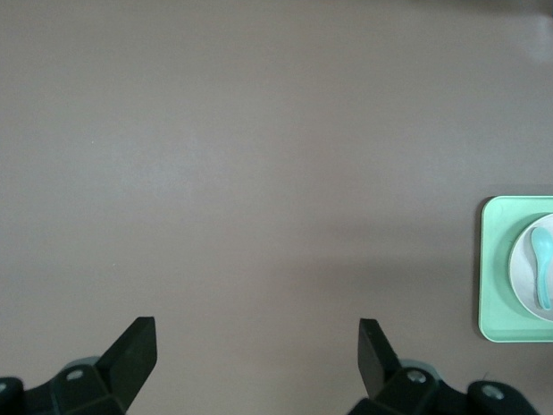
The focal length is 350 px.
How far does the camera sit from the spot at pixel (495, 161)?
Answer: about 620 millimeters
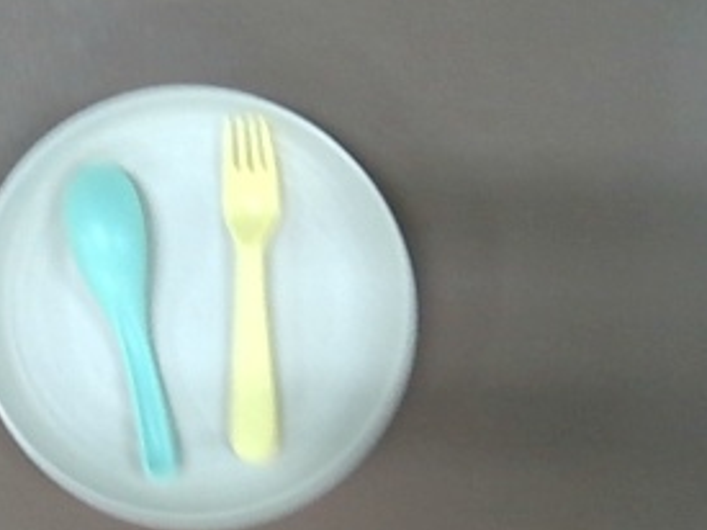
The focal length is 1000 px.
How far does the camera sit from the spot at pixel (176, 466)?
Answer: about 458 millimeters
